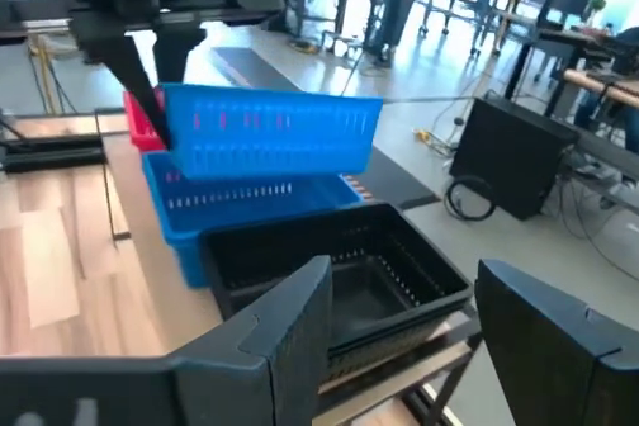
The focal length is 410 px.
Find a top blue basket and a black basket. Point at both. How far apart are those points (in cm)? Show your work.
Top blue basket: at (250, 133), depth ≈ 26.6 cm
Black basket: at (402, 288), depth ≈ 33.0 cm
Offset across the image ≈ 15.4 cm
Depth offset = 33.0 - 26.6 = 6.4 cm
Straight-line distance = sqrt(offset across the image^2 + depth offset^2) = sqrt(15.4^2 + 6.4^2) = 16.7 cm
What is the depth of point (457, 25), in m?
5.302
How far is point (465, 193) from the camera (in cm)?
257.5
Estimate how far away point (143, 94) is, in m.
0.259
